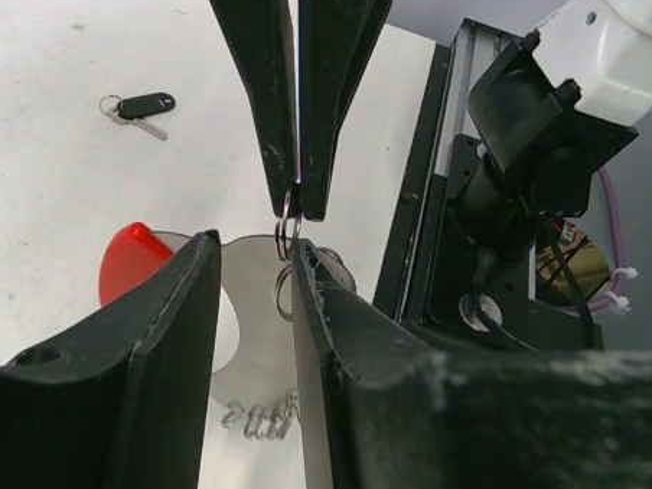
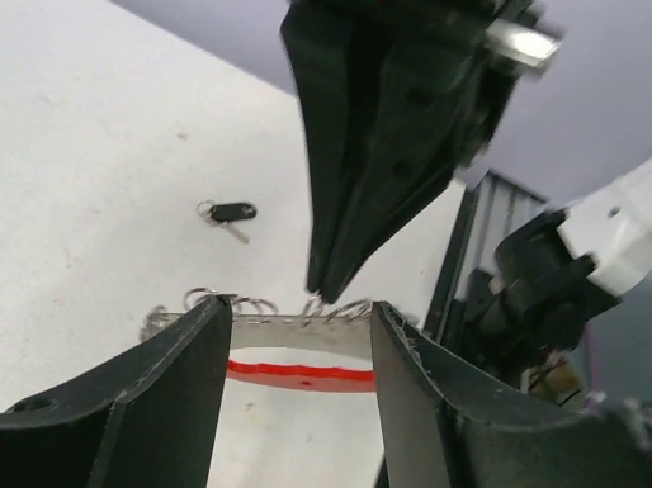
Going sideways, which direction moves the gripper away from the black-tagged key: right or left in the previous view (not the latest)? right
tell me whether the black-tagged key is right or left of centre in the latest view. left
